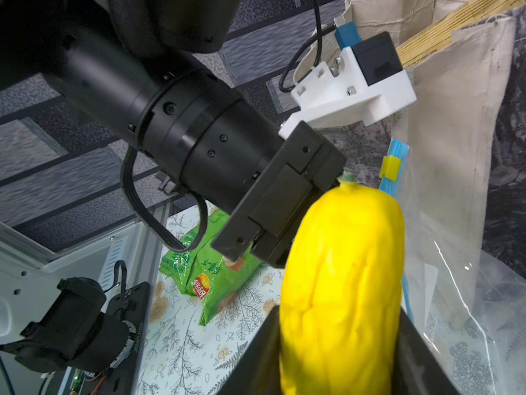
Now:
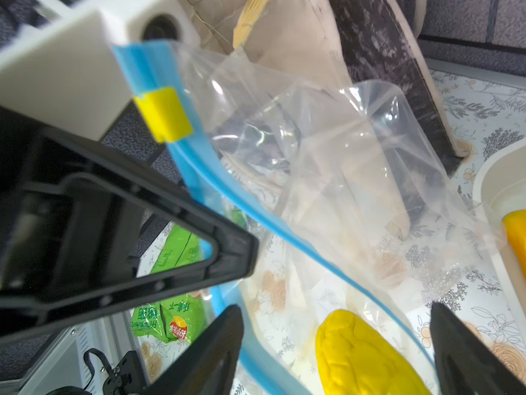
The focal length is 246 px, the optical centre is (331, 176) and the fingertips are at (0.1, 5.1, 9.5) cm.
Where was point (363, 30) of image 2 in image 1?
[506, 105]
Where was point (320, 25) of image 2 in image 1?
[488, 80]
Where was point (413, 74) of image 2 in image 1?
out of view
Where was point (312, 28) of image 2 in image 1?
[477, 81]
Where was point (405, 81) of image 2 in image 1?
out of view
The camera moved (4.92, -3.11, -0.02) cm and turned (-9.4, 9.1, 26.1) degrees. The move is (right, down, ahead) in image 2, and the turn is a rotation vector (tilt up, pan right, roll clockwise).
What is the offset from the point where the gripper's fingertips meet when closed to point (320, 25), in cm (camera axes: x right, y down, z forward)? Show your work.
Same point in image 1: (488, 80)
Lens distortion: small
With the camera's turn undone = (488, 80) rotated by (9.4, -9.1, -26.1) degrees = (385, -15)
Disparity in x = 385 - 320 = 65 px
Pixels from centre = 385 - 331 = 54 px
Depth = (focal length · move right - pixels from centre · move ahead) / disparity = (246 · 4.92 - 54 · (-0.02)) / 65 = (1210.32 - (-1.08)) / 65 = 1211.4 / 65 = 18.6 cm
Right of the camera ≈ -0.9 cm
Down from the camera ≈ -10.7 cm
From the fingertips = (right, down, depth) - fingertips = (-0.9, -10.7, 18.6) - (0.1, 5.1, 9.5) = (-1.0, -15.8, 9.1) cm
Between the fingers? no
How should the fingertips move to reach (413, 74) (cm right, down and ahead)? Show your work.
Same point in image 1: out of view, so can't triangulate
Depth by eye ≈ 27.8 cm
Right of the camera ≈ 9.2 cm
Down from the camera ≈ -10.8 cm
From the fingertips = (right, down, depth) - fingertips = (9.2, -10.8, 27.8) - (0.1, 5.1, 9.5) = (9.1, -15.9, 18.3) cm
Between the fingers? no
